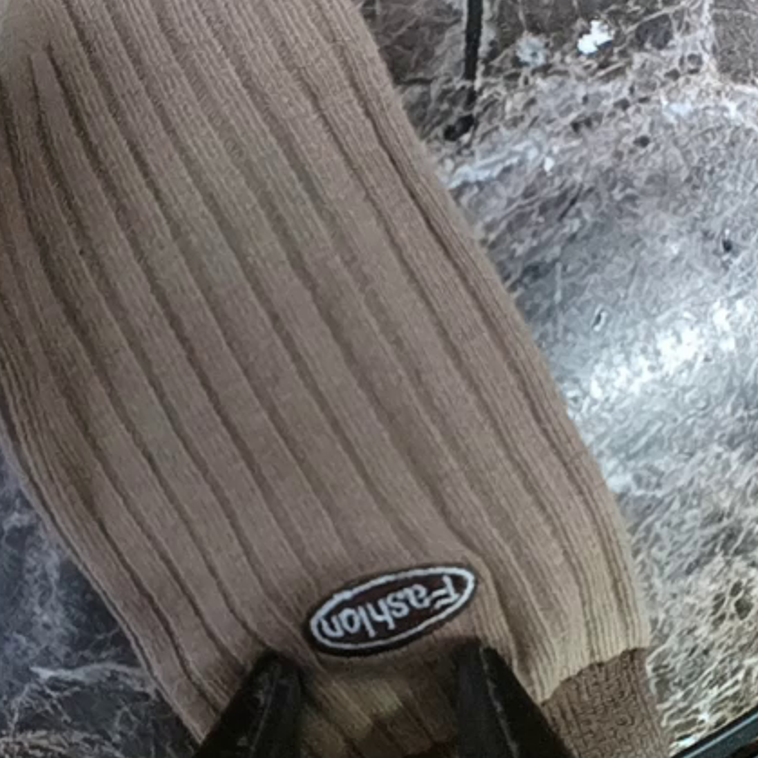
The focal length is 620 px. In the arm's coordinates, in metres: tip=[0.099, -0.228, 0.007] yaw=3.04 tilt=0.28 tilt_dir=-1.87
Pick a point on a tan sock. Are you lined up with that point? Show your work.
Tan sock: pixel (123, 131)
Where the gripper would land: (379, 678)
Error right in the image ≈ -0.035 m
Error up in the image ≈ 0.087 m
Image right, in the arm's axes = (cos(yaw), sin(yaw)) = (cos(3.04), sin(3.04)) = (-0.995, 0.101)
Image up, in the arm's axes = (-sin(yaw), cos(yaw)) = (-0.101, -0.995)
Move = error right × image right + error up × image up = -0.035 × (-0.995, 0.101) + 0.087 × (-0.101, -0.995) = (0.026, -0.090) m
New position = tip + move = (0.099, -0.228) + (0.026, -0.090) = (0.125, -0.318) m
Length of the move = √(0.026² + (-0.090)²) = 0.094 m
Lined up (within 0.02 m)? 0.094 ≥ 0.02, so no
